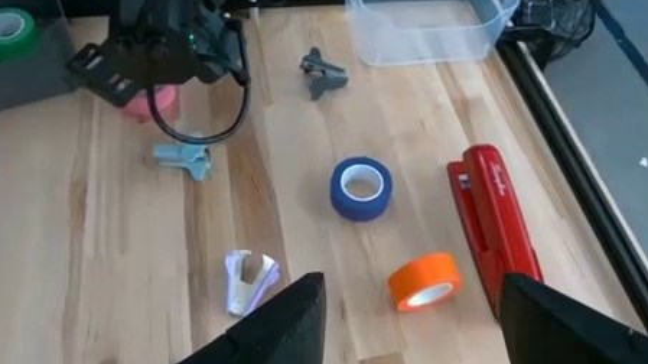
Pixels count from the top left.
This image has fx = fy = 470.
distance camera to the spot at pixel x=606, y=358 (meters) ... 0.060
the spot at pixel x=149, y=317 observed depth (meters) ... 0.406
Euclidean distance the spot at pixel x=606, y=358 to the spot at pixel x=211, y=280 (meters) ... 0.397
nearer item, the spot at pixel x=543, y=331 vs the spot at pixel x=211, y=280 ... spot at pixel x=543, y=331
the spot at pixel x=640, y=72/the spot at pixel x=162, y=189 farther from lens ... spot at pixel x=640, y=72
the spot at pixel x=184, y=254 z-depth (meters) ... 0.439
